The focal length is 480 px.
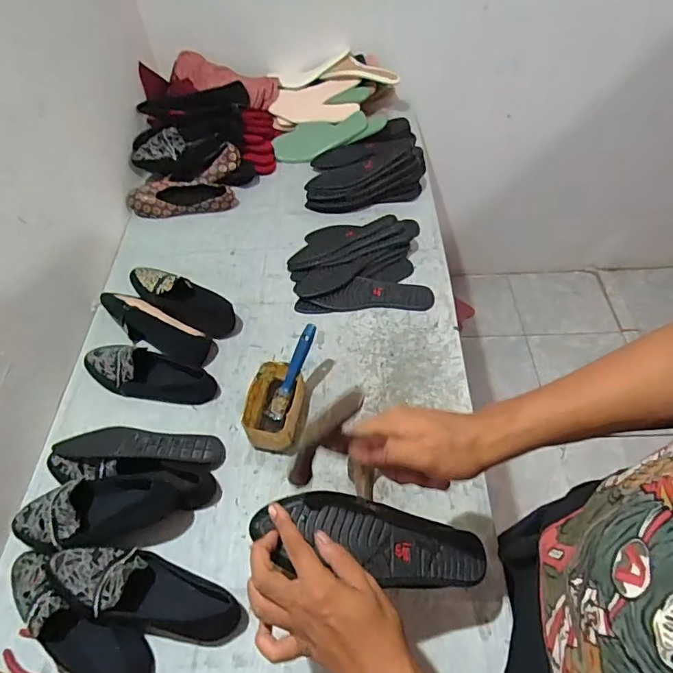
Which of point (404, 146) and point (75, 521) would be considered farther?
point (404, 146)

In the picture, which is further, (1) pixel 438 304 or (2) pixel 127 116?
(2) pixel 127 116

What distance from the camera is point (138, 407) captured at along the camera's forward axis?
31.48 inches

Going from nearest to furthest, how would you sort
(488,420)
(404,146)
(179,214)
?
1. (488,420)
2. (179,214)
3. (404,146)

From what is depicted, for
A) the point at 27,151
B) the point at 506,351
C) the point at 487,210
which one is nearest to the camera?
the point at 27,151

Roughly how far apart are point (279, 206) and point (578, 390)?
0.85 metres

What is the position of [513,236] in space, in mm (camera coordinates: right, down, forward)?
(752, -426, 2024)

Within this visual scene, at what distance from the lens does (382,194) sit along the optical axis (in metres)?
1.08

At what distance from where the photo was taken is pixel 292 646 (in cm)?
42.7

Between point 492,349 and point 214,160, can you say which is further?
point 492,349

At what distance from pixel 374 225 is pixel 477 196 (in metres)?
1.10

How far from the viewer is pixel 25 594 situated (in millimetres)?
608

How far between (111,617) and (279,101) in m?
1.19

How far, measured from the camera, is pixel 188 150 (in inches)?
44.21

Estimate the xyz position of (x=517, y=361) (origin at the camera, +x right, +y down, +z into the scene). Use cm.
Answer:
(66.7, 9.2, 175.6)

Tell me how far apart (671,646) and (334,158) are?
1.15 m

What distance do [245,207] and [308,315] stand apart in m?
0.37

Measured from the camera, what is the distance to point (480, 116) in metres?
1.61

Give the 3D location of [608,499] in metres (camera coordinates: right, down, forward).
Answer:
(0.201, 0.120, 0.352)

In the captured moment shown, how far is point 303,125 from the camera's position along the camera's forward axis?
4.120 feet

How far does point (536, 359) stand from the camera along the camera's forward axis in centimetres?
176.2

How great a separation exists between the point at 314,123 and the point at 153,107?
1.323 feet

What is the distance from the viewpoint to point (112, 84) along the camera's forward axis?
1093 mm
